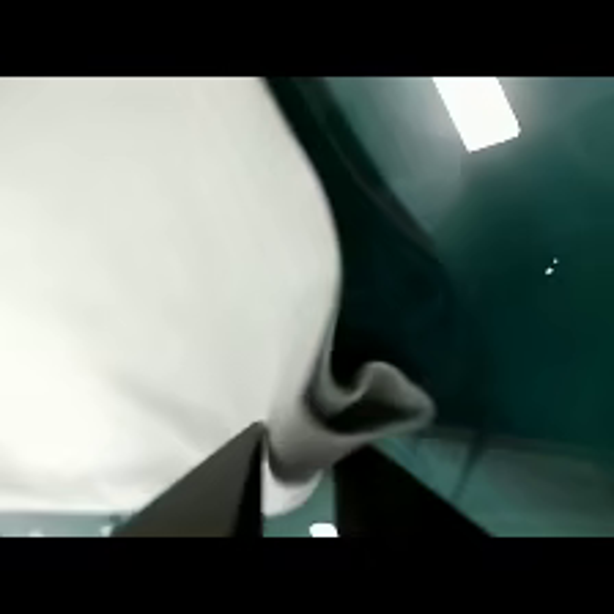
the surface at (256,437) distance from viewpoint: 0.152 meters
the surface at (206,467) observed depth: 0.135 meters
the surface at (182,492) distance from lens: 0.122 meters
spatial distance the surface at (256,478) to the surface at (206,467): 0.013 meters
